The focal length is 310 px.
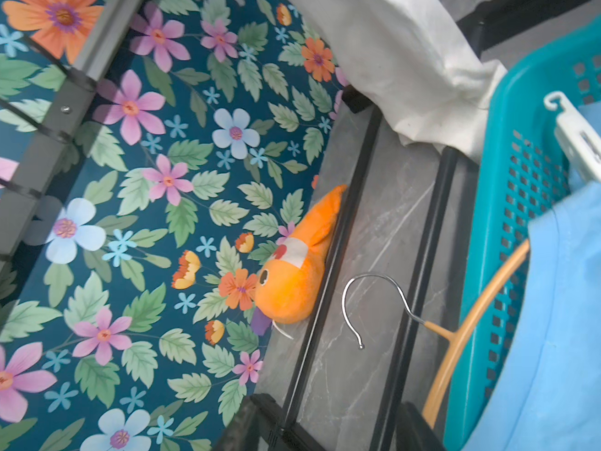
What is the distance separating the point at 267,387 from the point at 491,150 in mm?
463

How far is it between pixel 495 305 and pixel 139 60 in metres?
0.58

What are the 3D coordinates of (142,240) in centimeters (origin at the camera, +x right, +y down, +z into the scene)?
(-24.1, 2.4, 50.3)

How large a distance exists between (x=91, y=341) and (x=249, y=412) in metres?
0.48

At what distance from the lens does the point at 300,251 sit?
45.5cm

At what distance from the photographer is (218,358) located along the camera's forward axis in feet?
1.79

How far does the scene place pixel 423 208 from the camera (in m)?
0.39

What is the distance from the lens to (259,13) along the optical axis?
634 mm

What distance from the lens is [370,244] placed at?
17.54 inches

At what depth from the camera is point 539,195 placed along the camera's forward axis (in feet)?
0.74

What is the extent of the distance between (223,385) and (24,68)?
1.669ft

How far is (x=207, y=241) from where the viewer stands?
0.55 metres

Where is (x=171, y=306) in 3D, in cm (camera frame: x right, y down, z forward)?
(-20.6, 12.5, 51.6)

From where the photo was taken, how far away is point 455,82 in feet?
0.96

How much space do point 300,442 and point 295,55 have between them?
660mm

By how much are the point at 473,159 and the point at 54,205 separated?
0.54m

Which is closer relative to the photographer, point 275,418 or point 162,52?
point 275,418

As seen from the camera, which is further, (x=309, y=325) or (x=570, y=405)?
(x=309, y=325)

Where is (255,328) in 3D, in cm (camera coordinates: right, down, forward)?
(-8.2, 18.4, 58.3)

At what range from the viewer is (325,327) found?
1.496ft

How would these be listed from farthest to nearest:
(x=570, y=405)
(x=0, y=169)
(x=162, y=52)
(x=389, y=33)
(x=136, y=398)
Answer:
1. (x=162, y=52)
2. (x=136, y=398)
3. (x=0, y=169)
4. (x=389, y=33)
5. (x=570, y=405)

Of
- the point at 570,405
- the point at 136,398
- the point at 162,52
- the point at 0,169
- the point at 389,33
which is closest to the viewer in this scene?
the point at 570,405

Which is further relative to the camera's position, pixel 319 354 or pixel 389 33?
pixel 319 354
